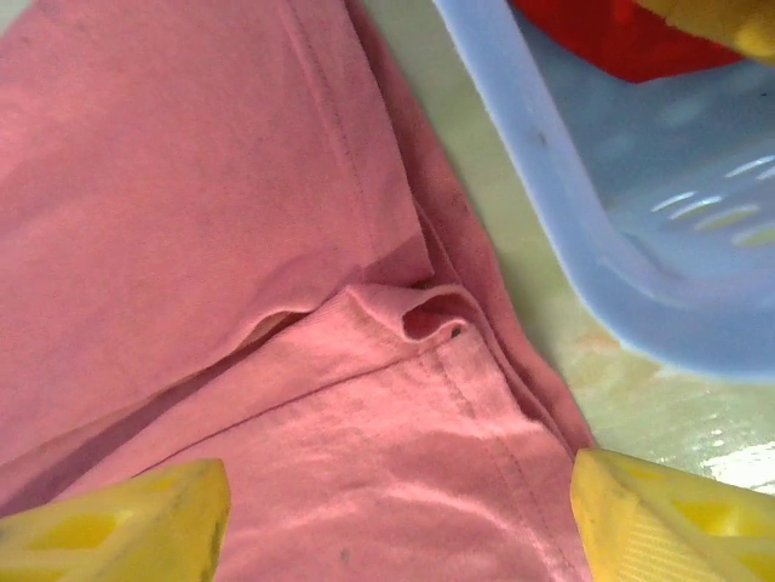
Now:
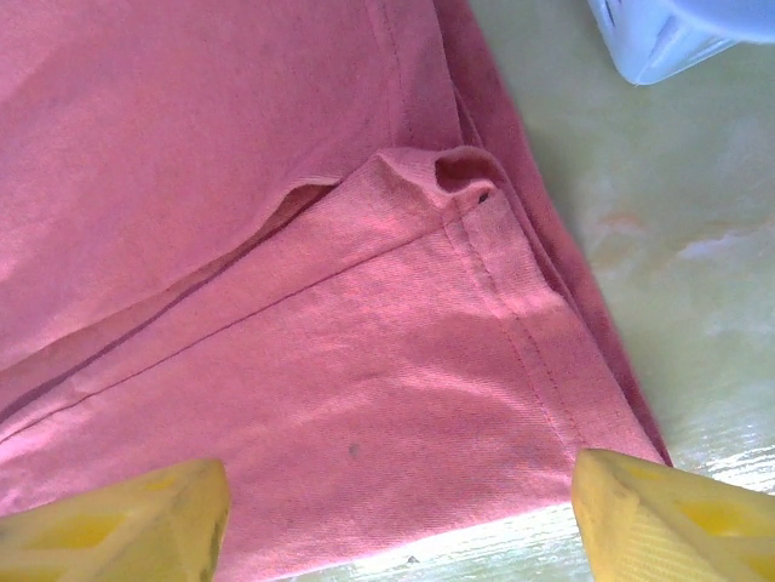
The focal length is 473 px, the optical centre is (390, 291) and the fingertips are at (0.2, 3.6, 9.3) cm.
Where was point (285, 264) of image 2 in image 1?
[263, 381]
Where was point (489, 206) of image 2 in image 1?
[462, 342]
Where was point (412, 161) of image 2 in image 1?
[380, 304]
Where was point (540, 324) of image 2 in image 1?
[521, 445]
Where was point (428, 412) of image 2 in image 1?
[415, 524]
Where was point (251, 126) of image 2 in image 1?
[220, 244]
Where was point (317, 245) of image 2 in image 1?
[294, 364]
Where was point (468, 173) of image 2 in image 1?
[438, 310]
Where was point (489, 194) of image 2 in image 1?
[461, 330]
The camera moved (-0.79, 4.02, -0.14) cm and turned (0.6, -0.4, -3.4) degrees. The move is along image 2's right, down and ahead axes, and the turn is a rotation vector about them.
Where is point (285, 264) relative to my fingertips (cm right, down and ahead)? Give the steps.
In image 1: (263, 381)
Lens distortion: small
Corrected for the turn = (263, 381) rotated by (-0.6, 0.4, 3.4) degrees = (261, 378)
Disparity in y = 378 - 264 = 114 px
Pixels from centre = 378 - 291 = 87 px
Depth = (focal length * move down - pixels from centre * move ahead) / disparity = (473 * 4.02 - 87 * (-0.14)) / 114 = (1901.46 - (-12.18)) / 114 = 1913.64 / 114 = 16.8 cm
Right of the camera = (x - centre x) * depth / focal length = (285 - 390) * 16.8 / 473 = -3.7 cm
Down from the camera = (y - centre y) * depth / focal length = (264 - 291) * 16.8 / 473 = -1.0 cm
Offset = (right, down, depth) - fingertips = (-3.7, -1.0, 16.8) - (0.2, 3.6, 9.3) = (-3.9, -4.6, 7.5) cm
Would the fingertips close on that exact spot? no
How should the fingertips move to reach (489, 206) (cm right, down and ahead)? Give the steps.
In image 1: (462, 342)
Lens distortion: small
Corrected for the turn = (462, 342) rotated by (-0.6, 0.4, 3.4) degrees = (462, 351)
Disparity in y = 351 - 206 = 145 px
Pixels from centre = 351 - 291 = 60 px
Depth = (focal length * move down - pixels from centre * move ahead) / disparity = (473 * 4.02 - 60 * (-0.14)) / 145 = (1901.46 - (-8.4)) / 145 = 1909.86 / 145 = 13.2 cm
Right of the camera = (x - centre x) * depth / focal length = (489 - 390) * 13.2 / 473 = 2.8 cm
Down from the camera = (y - centre y) * depth / focal length = (206 - 291) * 13.2 / 473 = -2.4 cm
Offset = (right, down, depth) - fingertips = (2.8, -2.4, 13.2) - (0.2, 3.6, 9.3) = (2.6, -6.0, 3.9) cm
Would the fingertips close on that exact spot? no
